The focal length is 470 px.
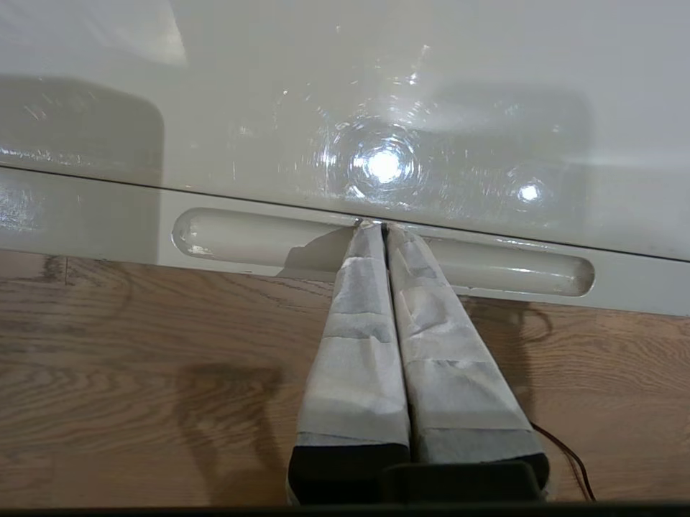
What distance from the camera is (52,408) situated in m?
0.70

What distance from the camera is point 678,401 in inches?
40.07

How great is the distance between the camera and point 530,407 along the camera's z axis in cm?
91.3

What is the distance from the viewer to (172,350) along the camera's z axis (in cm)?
73.6

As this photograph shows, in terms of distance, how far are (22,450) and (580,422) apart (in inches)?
39.73

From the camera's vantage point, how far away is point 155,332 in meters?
0.73

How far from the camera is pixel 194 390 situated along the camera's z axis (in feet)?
2.47

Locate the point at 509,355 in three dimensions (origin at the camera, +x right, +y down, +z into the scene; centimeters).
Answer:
(31.1, 18.4, 88.8)

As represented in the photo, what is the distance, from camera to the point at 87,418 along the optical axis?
0.72 m

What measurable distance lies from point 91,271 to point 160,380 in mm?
200

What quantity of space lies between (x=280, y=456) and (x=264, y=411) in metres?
0.09

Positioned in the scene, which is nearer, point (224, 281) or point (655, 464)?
point (224, 281)

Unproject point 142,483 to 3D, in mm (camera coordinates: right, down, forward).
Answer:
(-331, 368, 750)

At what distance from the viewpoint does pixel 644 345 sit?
3.180 ft

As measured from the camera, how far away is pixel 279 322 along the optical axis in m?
0.77

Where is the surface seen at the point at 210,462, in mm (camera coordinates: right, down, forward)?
(-227, 343, 774)

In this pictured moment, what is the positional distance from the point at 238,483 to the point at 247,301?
12.53 inches

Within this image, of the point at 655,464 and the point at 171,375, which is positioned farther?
the point at 655,464

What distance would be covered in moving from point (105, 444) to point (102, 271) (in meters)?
0.28

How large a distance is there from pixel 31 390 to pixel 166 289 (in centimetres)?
24.8
